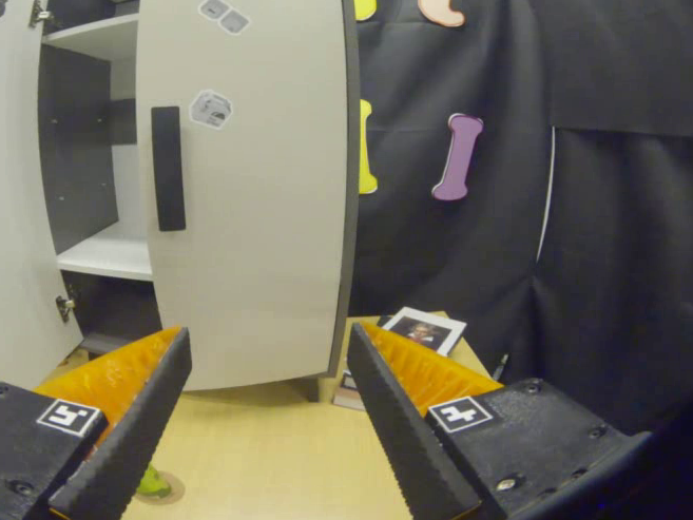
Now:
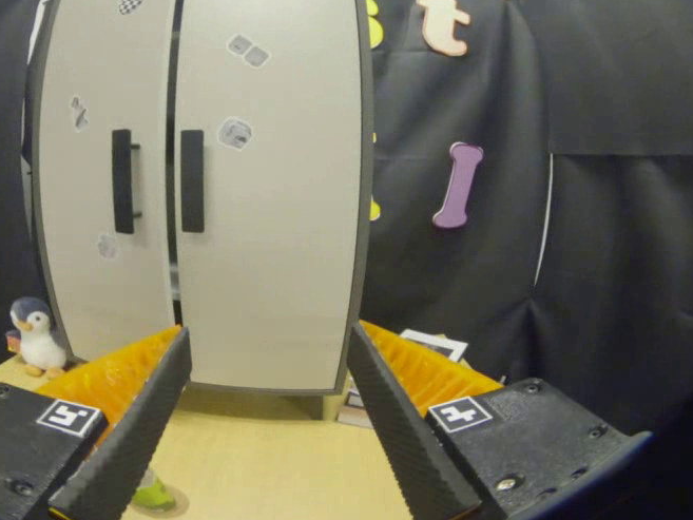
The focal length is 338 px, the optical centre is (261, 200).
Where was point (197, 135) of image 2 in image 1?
[172, 113]
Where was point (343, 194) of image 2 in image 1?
[330, 171]
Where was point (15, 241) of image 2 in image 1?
hidden
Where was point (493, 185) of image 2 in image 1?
[493, 157]
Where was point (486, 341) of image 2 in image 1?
[487, 319]
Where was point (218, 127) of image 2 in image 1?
[192, 102]
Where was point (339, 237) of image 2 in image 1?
[327, 216]
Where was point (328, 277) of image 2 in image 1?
[317, 258]
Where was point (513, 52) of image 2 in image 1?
[512, 24]
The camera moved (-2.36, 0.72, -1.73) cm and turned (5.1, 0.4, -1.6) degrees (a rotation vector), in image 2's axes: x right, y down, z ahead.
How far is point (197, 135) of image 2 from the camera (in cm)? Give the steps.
Match in image 1: (172, 113)
Lens distortion: too large to triangulate
Estimated depth ≈ 40.6 cm
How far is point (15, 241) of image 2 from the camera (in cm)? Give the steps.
Match in image 1: hidden, so can't triangulate
Estimated depth ≈ 91.2 cm
